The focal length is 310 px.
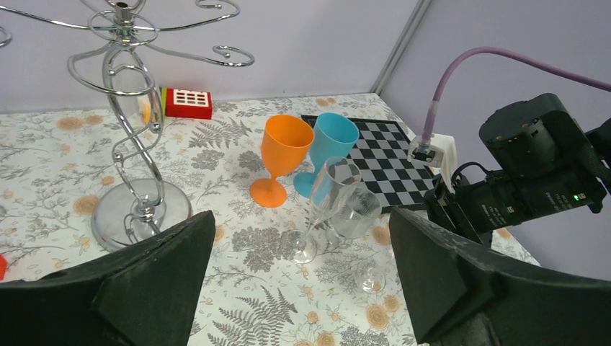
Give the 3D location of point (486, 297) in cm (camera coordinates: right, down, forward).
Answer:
(4.1, 2.7, 7.0)

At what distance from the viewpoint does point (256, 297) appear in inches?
18.92

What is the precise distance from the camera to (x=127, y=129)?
1.247 ft

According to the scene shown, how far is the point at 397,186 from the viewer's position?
0.733 meters

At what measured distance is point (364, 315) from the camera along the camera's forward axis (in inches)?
20.27

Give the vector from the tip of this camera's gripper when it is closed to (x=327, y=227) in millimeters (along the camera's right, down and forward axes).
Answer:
(42, 82, 462)

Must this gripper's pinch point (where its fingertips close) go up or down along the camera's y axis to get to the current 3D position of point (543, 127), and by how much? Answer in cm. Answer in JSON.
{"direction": "up", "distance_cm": 6.2}

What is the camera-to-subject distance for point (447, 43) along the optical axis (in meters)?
0.860

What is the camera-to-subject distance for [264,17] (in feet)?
2.256

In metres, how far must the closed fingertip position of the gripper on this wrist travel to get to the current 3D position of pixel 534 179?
0.280

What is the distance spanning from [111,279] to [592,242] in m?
0.914

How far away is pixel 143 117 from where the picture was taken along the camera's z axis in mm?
656

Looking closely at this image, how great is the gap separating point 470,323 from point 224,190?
55.8cm

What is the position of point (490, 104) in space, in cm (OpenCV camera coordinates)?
(47.7, -18.6, 79.9)

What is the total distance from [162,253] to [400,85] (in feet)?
3.393

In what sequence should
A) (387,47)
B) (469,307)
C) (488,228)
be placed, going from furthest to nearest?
(387,47) > (488,228) > (469,307)

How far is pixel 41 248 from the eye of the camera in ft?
1.418

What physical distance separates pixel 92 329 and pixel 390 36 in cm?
101.5

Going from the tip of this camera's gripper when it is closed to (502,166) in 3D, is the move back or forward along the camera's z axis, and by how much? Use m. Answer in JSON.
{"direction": "forward", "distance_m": 0.157}

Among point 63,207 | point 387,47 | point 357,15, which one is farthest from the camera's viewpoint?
point 387,47

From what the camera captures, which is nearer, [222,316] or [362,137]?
[222,316]

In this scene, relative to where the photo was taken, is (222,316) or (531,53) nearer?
(222,316)

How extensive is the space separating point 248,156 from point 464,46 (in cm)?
64.5

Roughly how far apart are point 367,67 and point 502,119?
742 mm

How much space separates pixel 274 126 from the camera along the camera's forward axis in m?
0.532

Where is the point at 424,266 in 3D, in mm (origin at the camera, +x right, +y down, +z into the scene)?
(40, 31, 106)
